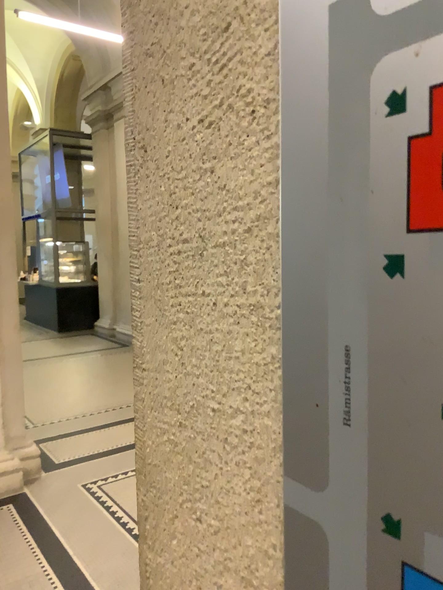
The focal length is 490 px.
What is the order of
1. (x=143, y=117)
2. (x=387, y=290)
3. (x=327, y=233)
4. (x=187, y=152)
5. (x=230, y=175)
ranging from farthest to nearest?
(x=143, y=117)
(x=187, y=152)
(x=230, y=175)
(x=327, y=233)
(x=387, y=290)

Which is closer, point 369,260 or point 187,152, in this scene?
point 369,260

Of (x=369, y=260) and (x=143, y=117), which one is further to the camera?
(x=143, y=117)

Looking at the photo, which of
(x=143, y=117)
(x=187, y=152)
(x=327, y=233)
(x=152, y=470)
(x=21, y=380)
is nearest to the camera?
(x=327, y=233)

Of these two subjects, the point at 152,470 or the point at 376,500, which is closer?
the point at 376,500

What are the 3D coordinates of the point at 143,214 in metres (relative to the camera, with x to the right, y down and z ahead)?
(-0.06, -0.06, 0.41)

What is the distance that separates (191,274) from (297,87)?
155mm

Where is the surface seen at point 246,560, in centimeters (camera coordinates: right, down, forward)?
(2, 18, 32)

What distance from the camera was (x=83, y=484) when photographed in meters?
3.47

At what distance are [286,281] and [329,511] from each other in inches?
4.6

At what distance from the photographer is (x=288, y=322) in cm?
26

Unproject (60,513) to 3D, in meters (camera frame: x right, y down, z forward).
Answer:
(-1.00, 1.41, 3.08)

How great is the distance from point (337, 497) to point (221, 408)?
12cm

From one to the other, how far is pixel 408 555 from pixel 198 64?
30cm

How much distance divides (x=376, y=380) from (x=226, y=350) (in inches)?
5.1

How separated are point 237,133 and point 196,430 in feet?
0.70

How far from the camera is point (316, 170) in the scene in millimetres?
236

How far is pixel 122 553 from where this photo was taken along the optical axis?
8.69ft

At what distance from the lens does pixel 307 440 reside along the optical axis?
0.25 metres

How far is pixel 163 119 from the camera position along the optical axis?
1.21ft

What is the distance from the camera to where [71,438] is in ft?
13.9

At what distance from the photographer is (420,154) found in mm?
192

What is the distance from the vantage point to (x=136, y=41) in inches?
15.7
